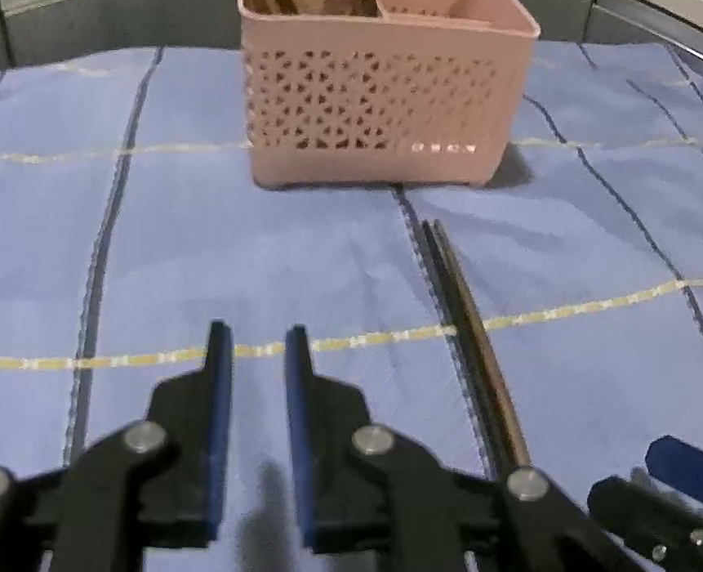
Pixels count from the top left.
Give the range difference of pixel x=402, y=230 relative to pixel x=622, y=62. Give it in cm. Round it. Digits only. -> -24
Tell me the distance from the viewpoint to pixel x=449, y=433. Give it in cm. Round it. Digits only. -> 20
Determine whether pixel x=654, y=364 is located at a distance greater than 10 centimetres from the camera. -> Yes.
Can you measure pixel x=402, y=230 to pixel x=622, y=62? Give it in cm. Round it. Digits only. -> 46
